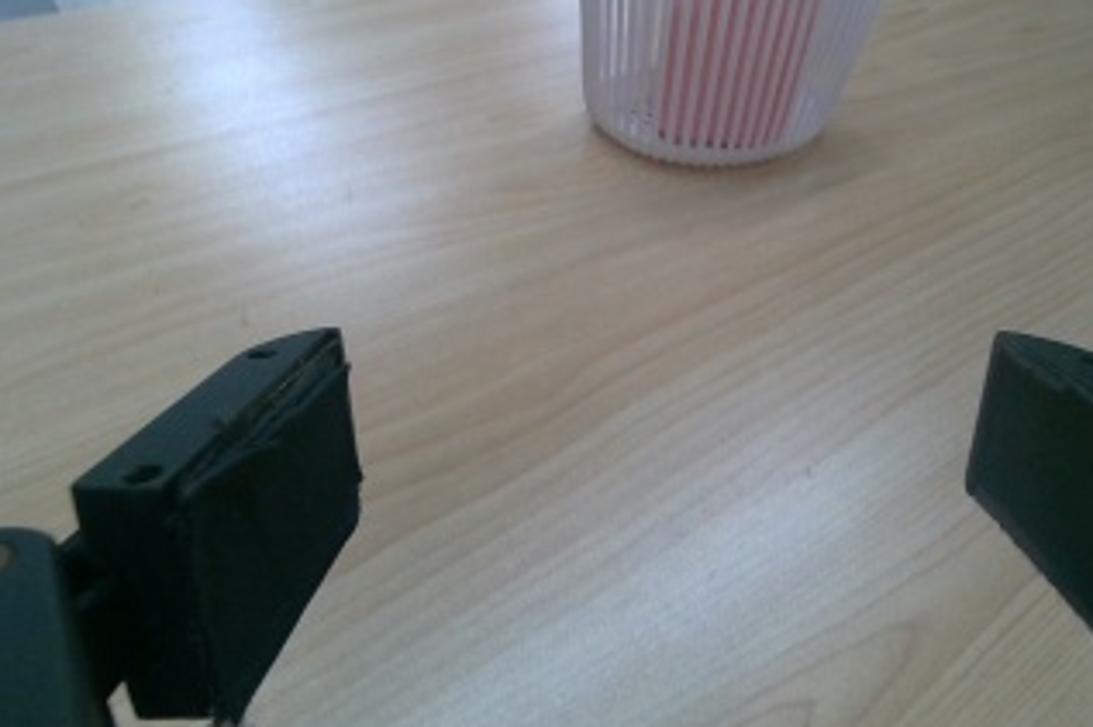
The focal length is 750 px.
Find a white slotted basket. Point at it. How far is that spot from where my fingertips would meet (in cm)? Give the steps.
Where the fingertips would meet: pixel (684, 392), depth ≈ 11.2 cm
White slotted basket: pixel (722, 43), depth ≈ 29.9 cm
Ahead = object depth − fingertip depth = 29.9 − 11.2 = 18.7 cm
Right of the fingertips ≈ 3.2 cm
Down from the fingertips ≈ -13.7 cm
Total distance = √(ahead² + right² + down²) = √(18.7² + 3.2² + (-13.7)²) = 23.4 cm
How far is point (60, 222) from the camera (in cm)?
29.3
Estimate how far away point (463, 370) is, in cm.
25.7
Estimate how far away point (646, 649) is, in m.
0.198
